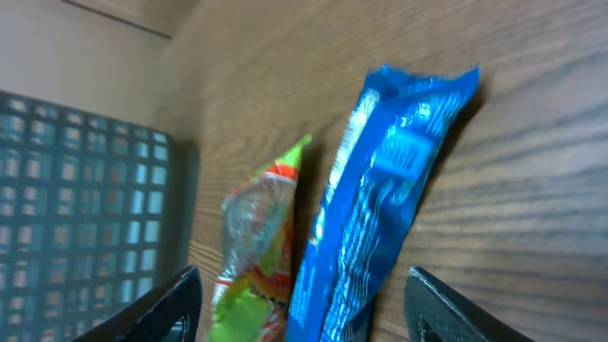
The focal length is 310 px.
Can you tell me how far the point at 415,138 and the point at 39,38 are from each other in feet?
2.436

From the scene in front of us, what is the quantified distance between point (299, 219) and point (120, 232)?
246 mm

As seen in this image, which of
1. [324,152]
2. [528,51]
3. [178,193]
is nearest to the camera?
[528,51]

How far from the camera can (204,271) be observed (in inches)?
14.65

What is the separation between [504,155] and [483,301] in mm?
63

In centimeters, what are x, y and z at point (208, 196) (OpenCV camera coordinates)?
(-11.7, 3.3, 38.8)

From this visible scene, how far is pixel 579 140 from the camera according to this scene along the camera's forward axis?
11.1 centimetres

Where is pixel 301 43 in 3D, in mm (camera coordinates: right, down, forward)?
(0, -106, 257)

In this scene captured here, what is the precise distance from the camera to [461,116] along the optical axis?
0.145 meters

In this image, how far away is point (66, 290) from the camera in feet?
1.074

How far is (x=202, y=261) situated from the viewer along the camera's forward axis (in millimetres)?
381

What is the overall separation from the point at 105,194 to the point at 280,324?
10.49 inches

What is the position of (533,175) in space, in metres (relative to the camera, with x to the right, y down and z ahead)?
(0.092, 0.002, 0.120)

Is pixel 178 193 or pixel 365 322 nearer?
pixel 365 322

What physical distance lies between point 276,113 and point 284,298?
155 mm

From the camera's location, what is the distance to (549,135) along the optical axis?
0.118m

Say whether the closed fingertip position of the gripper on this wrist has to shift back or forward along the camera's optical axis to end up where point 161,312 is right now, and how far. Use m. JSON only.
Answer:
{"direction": "back", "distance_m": 0.025}

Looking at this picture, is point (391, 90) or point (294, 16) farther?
point (294, 16)

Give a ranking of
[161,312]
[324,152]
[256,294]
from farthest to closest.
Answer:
1. [324,152]
2. [256,294]
3. [161,312]

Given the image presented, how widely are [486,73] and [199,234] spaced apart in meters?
0.361

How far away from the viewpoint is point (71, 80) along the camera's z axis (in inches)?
24.35

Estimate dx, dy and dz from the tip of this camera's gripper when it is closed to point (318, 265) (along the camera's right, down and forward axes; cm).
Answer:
(0.9, 1.4, 6.3)

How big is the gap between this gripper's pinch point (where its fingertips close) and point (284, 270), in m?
0.123

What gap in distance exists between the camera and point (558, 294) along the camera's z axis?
11.1 centimetres

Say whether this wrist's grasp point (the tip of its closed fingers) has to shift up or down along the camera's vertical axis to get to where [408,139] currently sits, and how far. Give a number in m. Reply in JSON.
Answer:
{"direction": "up", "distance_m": 0.048}

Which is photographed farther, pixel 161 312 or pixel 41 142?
pixel 41 142

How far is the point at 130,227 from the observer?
0.365 meters
